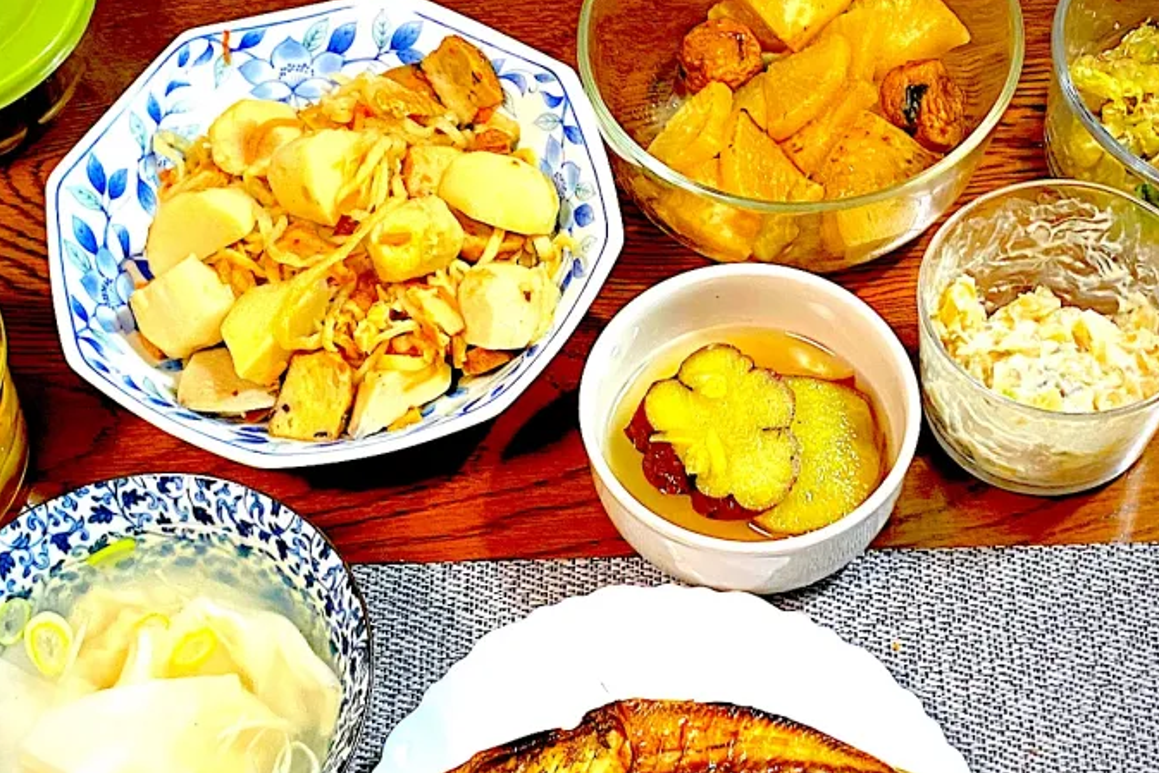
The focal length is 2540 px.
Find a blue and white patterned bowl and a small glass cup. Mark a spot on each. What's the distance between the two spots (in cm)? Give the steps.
Blue and white patterned bowl: at (300, 74), depth ≈ 88.1 cm
Small glass cup: at (1078, 278), depth ≈ 82.9 cm
Offset in the image plane ≈ 27.0 cm
Depth offset = 88.1 - 82.9 = 5.2 cm
Distance = √(offset in the image plane² + depth offset²) = √(27.0² + 5.2²) = 27.5 cm
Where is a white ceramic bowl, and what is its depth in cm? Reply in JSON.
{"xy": [722, 314], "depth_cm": 82.4}
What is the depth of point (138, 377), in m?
0.824
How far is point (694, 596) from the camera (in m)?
0.786
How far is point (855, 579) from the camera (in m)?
0.814
